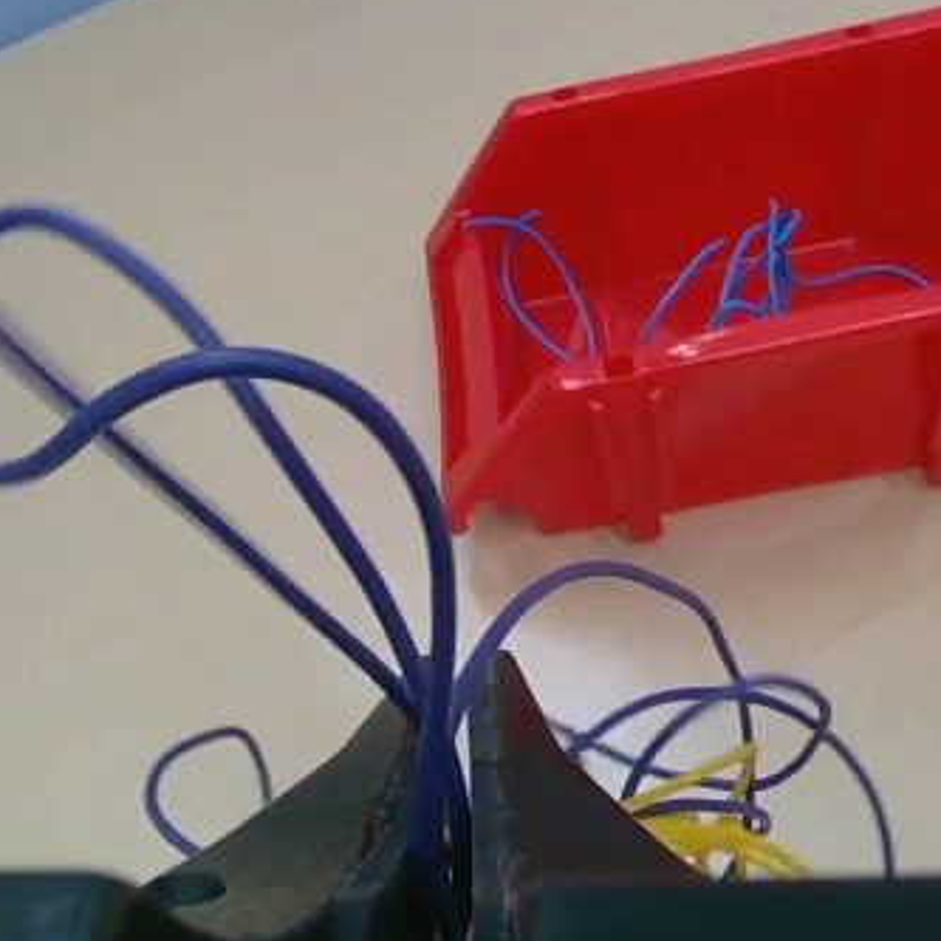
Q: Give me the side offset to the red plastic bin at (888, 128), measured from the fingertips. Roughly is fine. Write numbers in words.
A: right thirteen centimetres
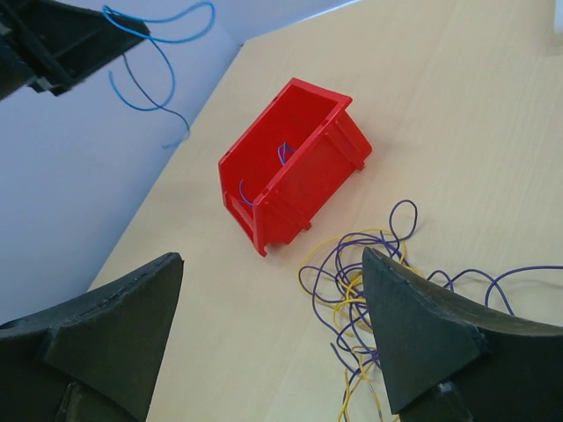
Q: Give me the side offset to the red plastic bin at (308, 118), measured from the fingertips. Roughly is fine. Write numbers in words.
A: right four centimetres
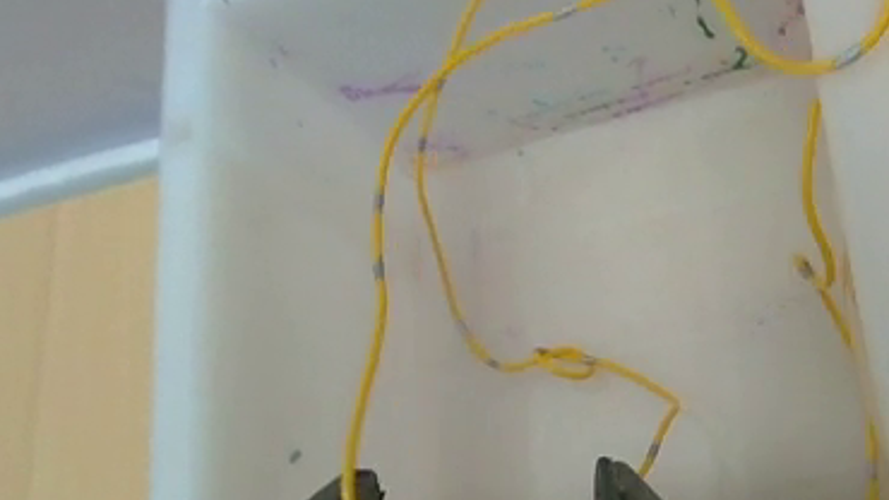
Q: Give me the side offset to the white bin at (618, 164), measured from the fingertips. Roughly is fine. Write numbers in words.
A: right three centimetres
